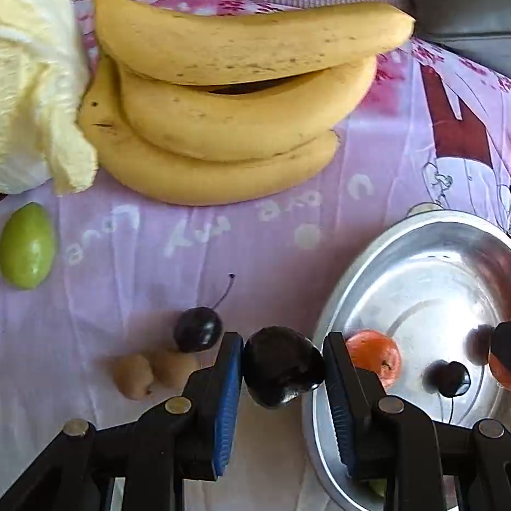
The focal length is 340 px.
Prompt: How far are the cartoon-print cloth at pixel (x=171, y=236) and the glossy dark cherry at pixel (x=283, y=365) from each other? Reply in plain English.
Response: Straight-line distance, the cartoon-print cloth at pixel (x=171, y=236) to the glossy dark cherry at pixel (x=283, y=365): 12.7 cm.

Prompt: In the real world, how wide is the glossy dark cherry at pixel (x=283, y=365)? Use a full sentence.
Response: To fit around the glossy dark cherry at pixel (x=283, y=365), the fingers should spread 2.7 cm.

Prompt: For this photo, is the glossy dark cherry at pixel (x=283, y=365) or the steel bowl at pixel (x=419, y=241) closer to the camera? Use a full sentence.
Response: Between the glossy dark cherry at pixel (x=283, y=365) and the steel bowl at pixel (x=419, y=241), the one that comes first in depth is the glossy dark cherry.

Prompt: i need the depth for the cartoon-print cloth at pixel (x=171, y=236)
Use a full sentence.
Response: Relative to the camera, the cartoon-print cloth at pixel (x=171, y=236) sits at a depth of 20.1 cm.

